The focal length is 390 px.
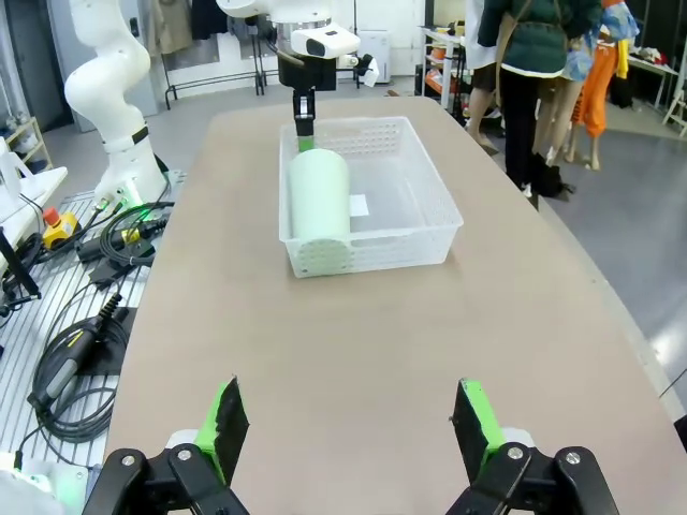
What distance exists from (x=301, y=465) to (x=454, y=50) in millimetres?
3010

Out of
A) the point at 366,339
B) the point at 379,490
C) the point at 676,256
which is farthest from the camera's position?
the point at 676,256

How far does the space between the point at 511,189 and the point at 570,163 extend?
231.4cm

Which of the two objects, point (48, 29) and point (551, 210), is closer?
point (551, 210)

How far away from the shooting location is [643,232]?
1849 mm

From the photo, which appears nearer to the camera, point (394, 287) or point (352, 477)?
point (352, 477)

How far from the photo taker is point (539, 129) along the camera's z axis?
6.694 feet

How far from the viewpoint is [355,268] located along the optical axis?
18.88 inches

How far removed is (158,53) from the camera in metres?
3.036

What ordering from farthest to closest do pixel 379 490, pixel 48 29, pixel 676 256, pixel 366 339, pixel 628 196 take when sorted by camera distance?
pixel 48 29 → pixel 628 196 → pixel 676 256 → pixel 366 339 → pixel 379 490

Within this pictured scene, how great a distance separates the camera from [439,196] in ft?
1.574

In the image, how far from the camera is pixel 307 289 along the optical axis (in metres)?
0.469

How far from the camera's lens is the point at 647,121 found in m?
3.325

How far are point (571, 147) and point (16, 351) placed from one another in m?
3.114

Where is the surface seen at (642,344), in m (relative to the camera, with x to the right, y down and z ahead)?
(1.265, 0.307, 1.302)

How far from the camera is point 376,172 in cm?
66.5

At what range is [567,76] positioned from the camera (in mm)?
1666

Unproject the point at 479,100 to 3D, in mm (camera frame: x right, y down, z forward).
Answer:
(824, -1059, 2145)

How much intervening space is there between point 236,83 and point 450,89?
221.2cm

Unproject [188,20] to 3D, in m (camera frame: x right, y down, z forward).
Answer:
(-1.526, -2.453, 3.033)

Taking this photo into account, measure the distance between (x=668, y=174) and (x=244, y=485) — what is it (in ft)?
12.087

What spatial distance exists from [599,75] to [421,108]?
1954 mm

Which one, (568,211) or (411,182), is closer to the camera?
(411,182)
